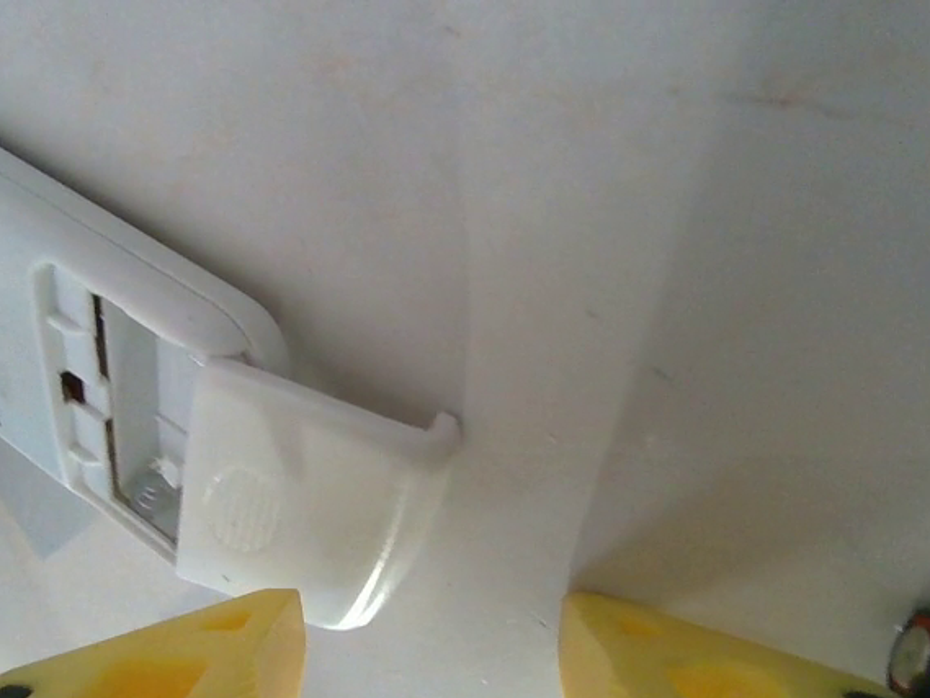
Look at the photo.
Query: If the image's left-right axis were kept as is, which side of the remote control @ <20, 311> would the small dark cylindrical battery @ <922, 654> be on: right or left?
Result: Right.
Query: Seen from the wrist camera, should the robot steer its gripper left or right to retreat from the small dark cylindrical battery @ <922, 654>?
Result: Left.
